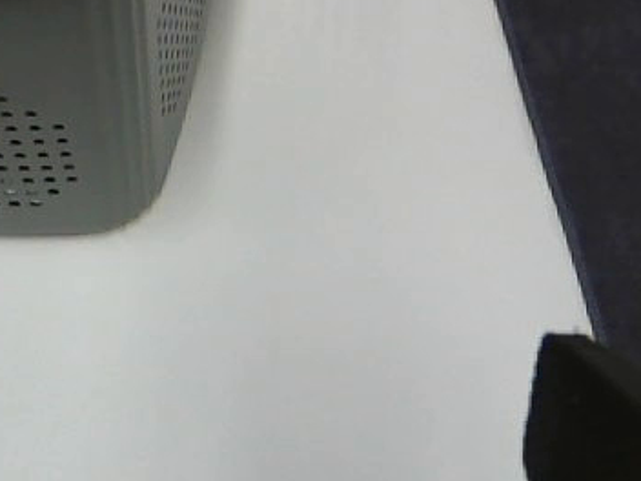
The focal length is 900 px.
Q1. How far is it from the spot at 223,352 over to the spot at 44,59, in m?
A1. roughly 0.173m

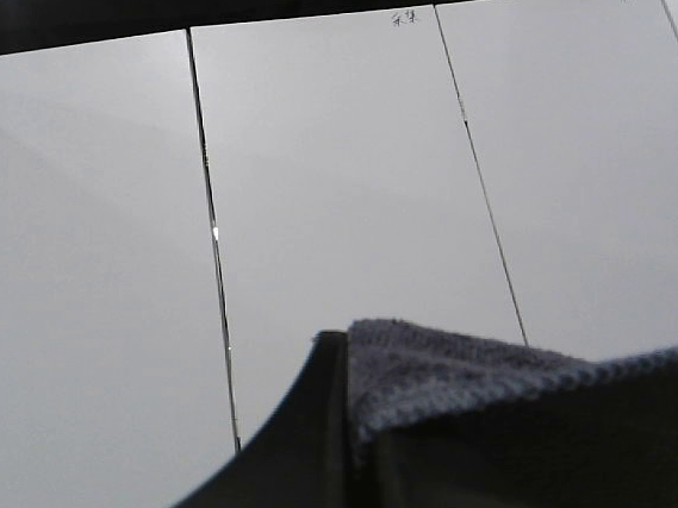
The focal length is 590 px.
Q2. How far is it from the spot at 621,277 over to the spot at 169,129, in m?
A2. roughly 0.597m

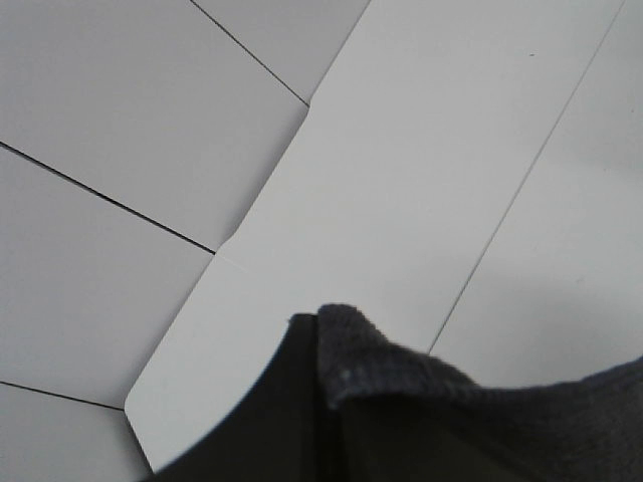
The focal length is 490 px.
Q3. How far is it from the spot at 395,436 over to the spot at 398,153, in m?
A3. roughly 0.811m

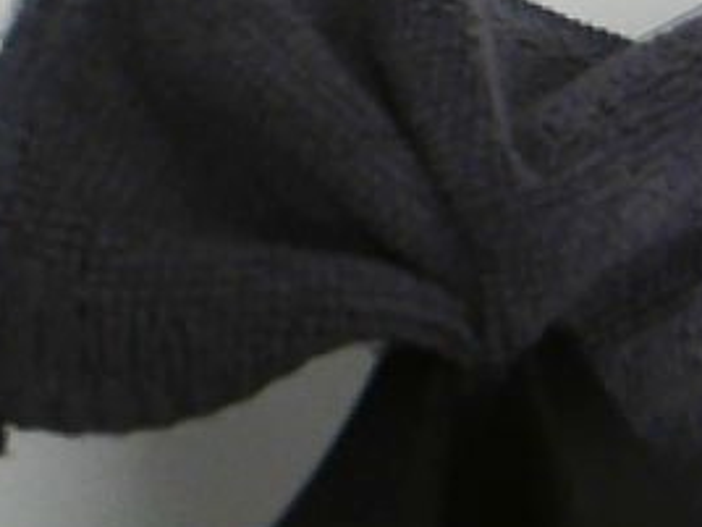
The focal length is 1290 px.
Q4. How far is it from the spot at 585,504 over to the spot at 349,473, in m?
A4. roughly 0.017m

